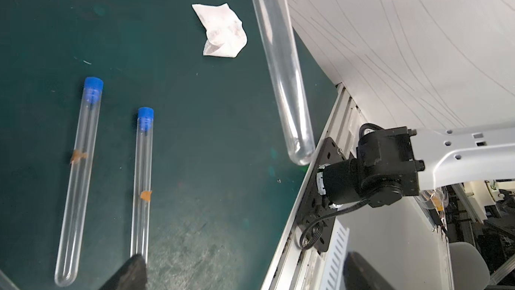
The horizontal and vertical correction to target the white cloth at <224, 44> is 3.0 cm to the left and 2.4 cm up.
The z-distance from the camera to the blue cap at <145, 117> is 25.3 cm.
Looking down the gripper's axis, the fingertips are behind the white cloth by 33.0 cm.
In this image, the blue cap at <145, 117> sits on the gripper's left.
